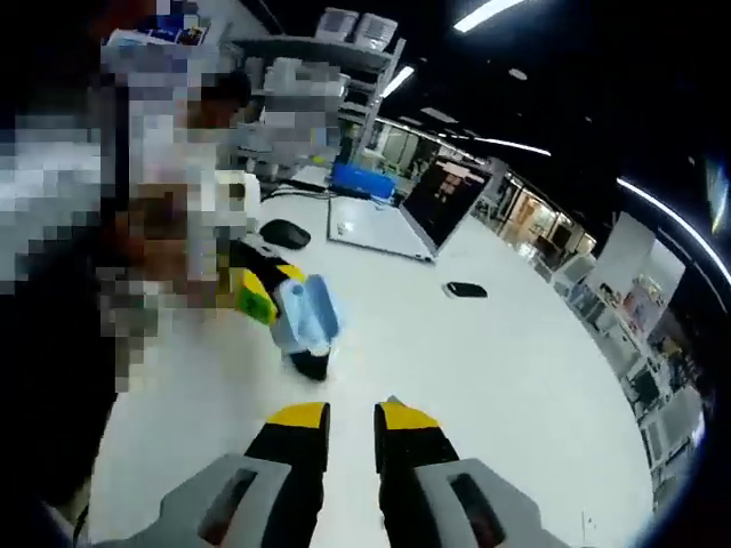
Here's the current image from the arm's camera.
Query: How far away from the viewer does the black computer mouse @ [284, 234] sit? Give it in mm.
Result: Approx. 411 mm
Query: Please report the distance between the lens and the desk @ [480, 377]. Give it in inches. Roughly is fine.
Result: Approx. 11 in
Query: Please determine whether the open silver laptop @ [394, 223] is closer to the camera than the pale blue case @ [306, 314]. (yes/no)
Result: No
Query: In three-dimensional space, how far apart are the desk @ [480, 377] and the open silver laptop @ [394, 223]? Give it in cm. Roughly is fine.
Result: Approx. 49 cm
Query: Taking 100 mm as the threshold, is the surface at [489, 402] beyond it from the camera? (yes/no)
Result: Yes
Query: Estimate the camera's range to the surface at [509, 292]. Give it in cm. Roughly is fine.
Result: Approx. 57 cm
